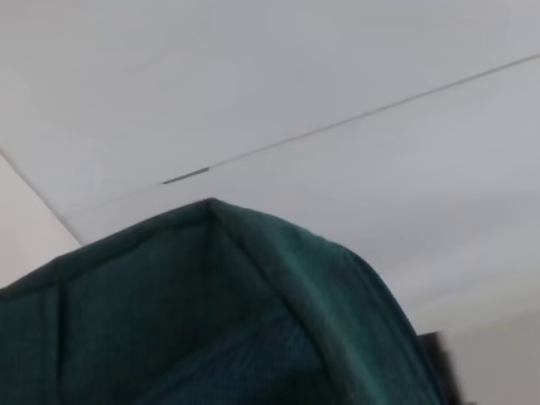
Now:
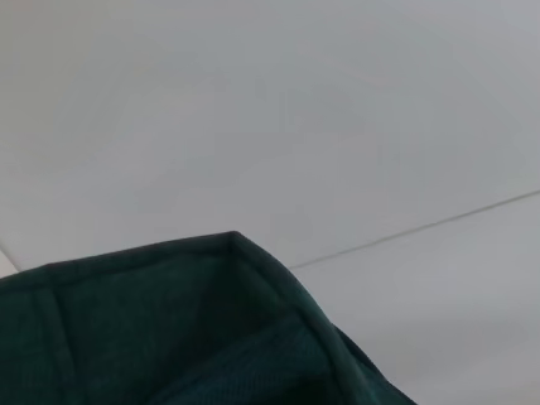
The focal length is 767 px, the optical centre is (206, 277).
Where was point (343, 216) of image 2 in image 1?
[335, 85]
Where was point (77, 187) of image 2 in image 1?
[51, 57]
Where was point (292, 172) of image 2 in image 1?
[280, 37]
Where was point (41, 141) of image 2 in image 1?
[8, 6]
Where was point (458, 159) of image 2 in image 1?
[457, 19]
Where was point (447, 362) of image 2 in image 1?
[441, 237]
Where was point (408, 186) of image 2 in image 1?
[403, 50]
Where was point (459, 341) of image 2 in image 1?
[454, 215]
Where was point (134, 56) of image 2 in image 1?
out of view
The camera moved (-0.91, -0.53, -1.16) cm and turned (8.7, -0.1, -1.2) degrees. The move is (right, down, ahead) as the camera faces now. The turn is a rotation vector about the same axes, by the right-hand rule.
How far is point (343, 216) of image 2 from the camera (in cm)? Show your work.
Match in image 1: (335, 85)
Lens distortion: small
With the camera's turn undone = (335, 85) rotated by (-8.7, 0.1, 1.2) degrees = (336, 208)
Shift in y = 208 - 216 = -8 px, too small to triangulate
Estimated depth ≈ 65.5 cm
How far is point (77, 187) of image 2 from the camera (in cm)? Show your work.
Match in image 1: (51, 57)
Lens distortion: small
With the camera's turn undone = (51, 57) rotated by (-8.7, 0.1, 1.2) degrees = (61, 176)
Shift in x = 61 - 77 = -16 px
Pixels from centre = 61 - 206 = -145 px
Depth = (focal length * move right - pixels from centre * move ahead) / shift = (767 * (-0.91) - (-145) * (-1.16)) / (-16) = (-697.97 - 168.2) / (-16) = -866.17 / (-16) = 54.1 cm
